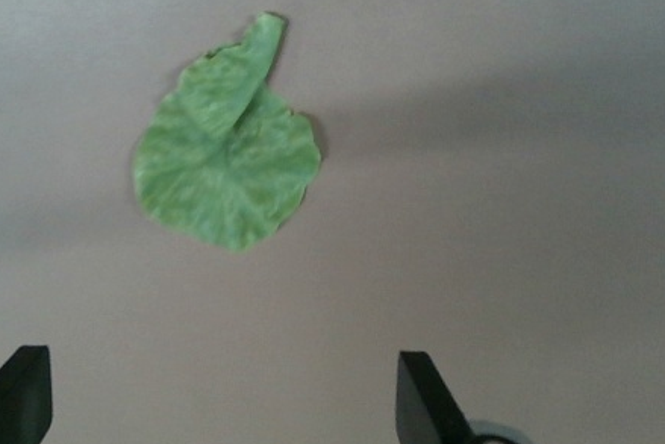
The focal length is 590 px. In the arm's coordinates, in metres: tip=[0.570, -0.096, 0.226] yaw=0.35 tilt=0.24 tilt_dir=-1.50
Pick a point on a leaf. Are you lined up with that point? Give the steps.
Leaf: at (224, 162)
Where the gripper would land: (267, 152)
Offset right in the picture ≈ -0.026 m
Offset up in the picture ≈ -0.007 m
Picture right, in the arm's axes = (cos(yaw), sin(yaw)) = (cos(0.35), sin(0.35)) = (0.939, 0.343)
Picture up, in the arm's axes = (-sin(yaw), cos(yaw)) = (-0.343, 0.939)
Move = offset right × picture right + offset up × picture up = -0.026 × (0.939, 0.343) + (-0.007) × (-0.343, 0.939) = (-0.022, -0.015) m
Goal = tip + move = (0.570, -0.096) + (-0.022, -0.015) = (0.548, -0.111) m
Length of the move = √((-0.022)² + (-0.015)²) = 0.027 m
Lined up (within 0.02 m)? 0.027 ≥ 0.02, so no
